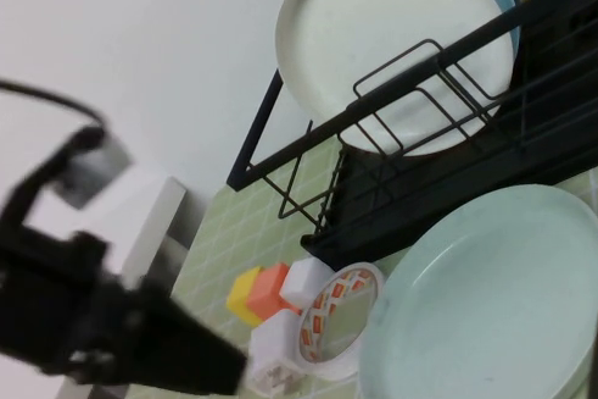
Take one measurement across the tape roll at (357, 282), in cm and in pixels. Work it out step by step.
Actual size ≈ 9.0 cm
Edges: (319, 376), (353, 264)
Apparent size = √((353 - 319)² + (376 - 264)²) = 117 px
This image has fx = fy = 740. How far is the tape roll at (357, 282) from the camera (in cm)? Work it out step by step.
Depth = focal length × actual size / apparent size = 740 × 9.0 / 117 = 56.9 cm
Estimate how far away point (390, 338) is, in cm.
49.6
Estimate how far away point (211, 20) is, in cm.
85.8
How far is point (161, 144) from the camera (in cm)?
101.0
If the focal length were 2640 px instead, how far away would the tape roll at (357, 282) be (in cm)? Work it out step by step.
Depth = focal length × actual size / apparent size = 2640 × 9.0 / 117 = 203.1 cm
